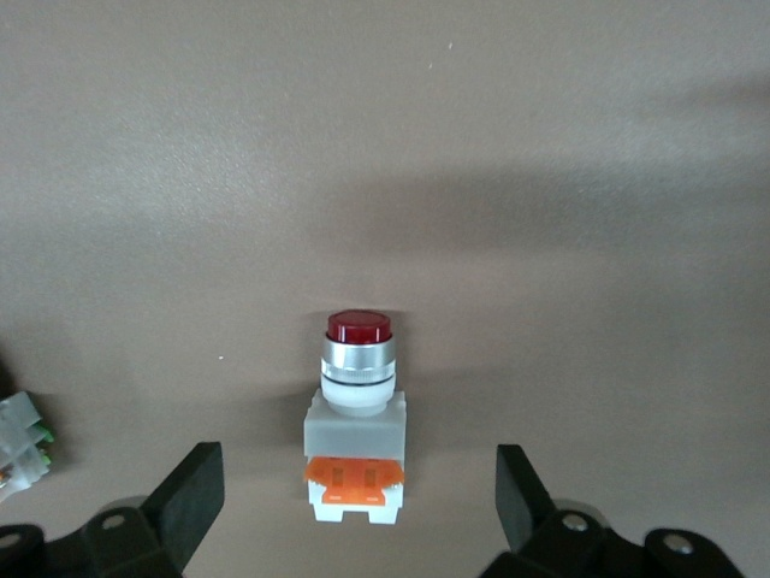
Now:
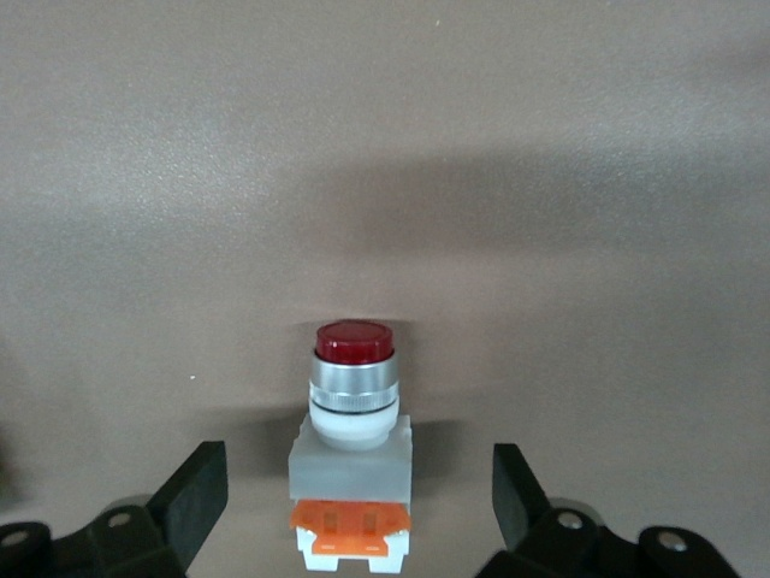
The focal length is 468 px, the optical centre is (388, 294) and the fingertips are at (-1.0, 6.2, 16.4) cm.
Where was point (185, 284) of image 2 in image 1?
[217, 279]
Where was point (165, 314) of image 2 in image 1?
[199, 304]
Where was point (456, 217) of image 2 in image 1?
[445, 225]
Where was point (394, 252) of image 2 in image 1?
[392, 253]
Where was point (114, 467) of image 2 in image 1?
[152, 435]
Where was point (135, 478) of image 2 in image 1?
[169, 444]
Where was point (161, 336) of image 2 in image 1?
[195, 322]
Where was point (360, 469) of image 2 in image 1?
[363, 432]
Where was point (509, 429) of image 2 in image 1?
[490, 405]
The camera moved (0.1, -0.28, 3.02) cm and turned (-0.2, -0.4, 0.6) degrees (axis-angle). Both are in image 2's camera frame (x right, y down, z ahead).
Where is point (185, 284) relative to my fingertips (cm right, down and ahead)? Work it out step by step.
In image 1: (217, 279)
Lens distortion: small
Corrected for the turn = (217, 279) rotated by (0.2, 0.4, -0.6) degrees = (221, 279)
Parallax in x = 221 − 185 = 36 px
Pixels from centre = 221 − 388 = -167 px
Depth = (focal length × move right − pixels from centre × move ahead) / parallax = (468 × 0.1 − (-167) × 3.02) / 36 = (46.8 − (-504.34)) / 36 = 551.14 / 36 = 15.3 cm
Right of the camera = (x − centre x) × depth / focal length = (185 − 388) × 15.3 / 468 = -6.6 cm
Down from the camera = (y − centre y) × depth / focal length = (284 − 294) × 15.3 / 468 = -0.3 cm
Offset = (right, down, depth) − fingertips = (-6.6, -0.3, 15.3) − (-1.0, 6.2, 16.4) = (-5.6, -6.5, -1.1) cm
Would closing now pinch that exact spot? no
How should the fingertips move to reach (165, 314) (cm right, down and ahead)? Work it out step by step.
In image 1: (199, 304)
Lens distortion: small
Corrected for the turn = (199, 304) rotated by (0.2, 0.4, -0.6) degrees = (203, 304)
Parallax in x = 203 − 165 = 38 px
Pixels from centre = 203 − 388 = -185 px
Depth = (focal length × move right − pixels from centre × move ahead) / parallax = (468 × 0.1 − (-185) × 3.02) / 38 = (46.8 − (-558.7)) / 38 = 605.5 / 38 = 15.9 cm
Right of the camera = (x − centre x) × depth / focal length = (165 − 388) × 15.9 / 468 = -7.6 cm
Down from the camera = (y − centre y) × depth / focal length = (314 − 294) × 15.9 / 468 = 0.7 cm
Offset = (right, down, depth) − fingertips = (-7.6, 0.7, 15.9) − (-1.0, 6.2, 16.4) = (-6.6, -5.5, -0.5) cm
Would closing now pinch that exact spot? no
